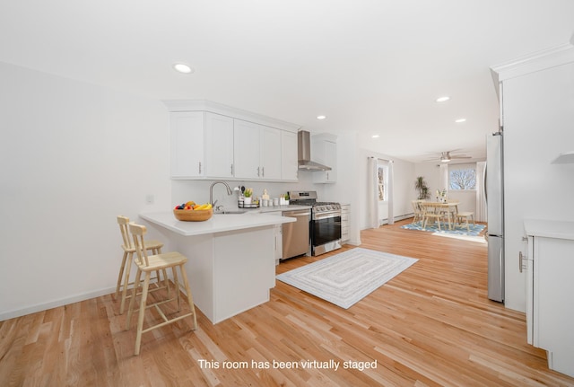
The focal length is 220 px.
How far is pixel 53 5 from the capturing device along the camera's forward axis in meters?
1.46

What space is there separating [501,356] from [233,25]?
10.2 feet

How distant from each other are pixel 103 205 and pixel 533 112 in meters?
4.55

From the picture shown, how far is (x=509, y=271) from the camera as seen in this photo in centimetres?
219

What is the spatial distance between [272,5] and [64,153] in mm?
2591

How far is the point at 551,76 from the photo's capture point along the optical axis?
1992 millimetres

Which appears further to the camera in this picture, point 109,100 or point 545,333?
point 109,100

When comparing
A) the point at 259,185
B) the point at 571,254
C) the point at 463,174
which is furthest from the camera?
the point at 463,174

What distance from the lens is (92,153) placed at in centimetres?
253

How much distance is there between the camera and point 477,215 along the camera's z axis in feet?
27.5

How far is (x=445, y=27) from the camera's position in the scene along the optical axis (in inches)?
65.5

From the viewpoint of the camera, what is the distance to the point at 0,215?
209cm

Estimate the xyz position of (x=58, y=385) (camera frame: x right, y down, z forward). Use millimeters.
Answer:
(-1416, 1191, 1379)

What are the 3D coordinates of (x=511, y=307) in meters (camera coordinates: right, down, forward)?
(2.23, 1.13, 2.21)

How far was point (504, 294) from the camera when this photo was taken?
7.52ft

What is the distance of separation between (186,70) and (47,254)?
7.81ft

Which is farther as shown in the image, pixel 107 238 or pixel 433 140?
pixel 433 140

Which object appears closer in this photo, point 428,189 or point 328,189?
point 328,189

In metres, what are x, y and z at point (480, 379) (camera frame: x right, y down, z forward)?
(1.22, 1.17, 1.40)

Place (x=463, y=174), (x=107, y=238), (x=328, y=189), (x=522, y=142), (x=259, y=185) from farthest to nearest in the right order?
1. (x=463, y=174)
2. (x=328, y=189)
3. (x=259, y=185)
4. (x=107, y=238)
5. (x=522, y=142)

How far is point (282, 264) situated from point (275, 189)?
4.75 ft

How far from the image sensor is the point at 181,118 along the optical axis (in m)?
3.09

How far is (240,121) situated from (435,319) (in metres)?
3.41
